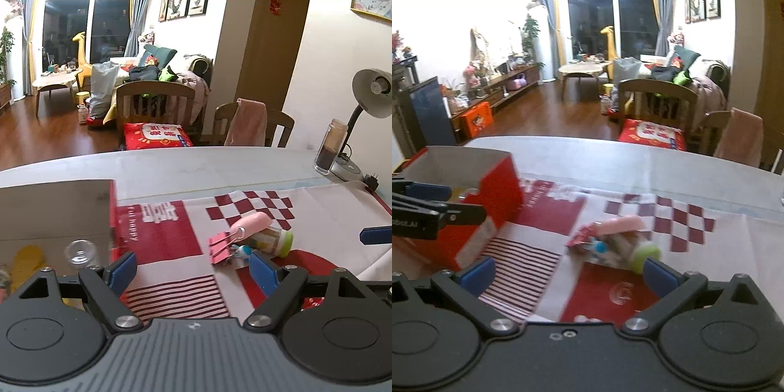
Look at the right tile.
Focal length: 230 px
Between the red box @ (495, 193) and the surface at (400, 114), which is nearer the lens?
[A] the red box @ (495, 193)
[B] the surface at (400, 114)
[A]
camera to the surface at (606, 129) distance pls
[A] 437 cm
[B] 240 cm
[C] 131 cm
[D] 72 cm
[B]
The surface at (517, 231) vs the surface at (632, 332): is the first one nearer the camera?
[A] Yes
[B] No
[B]
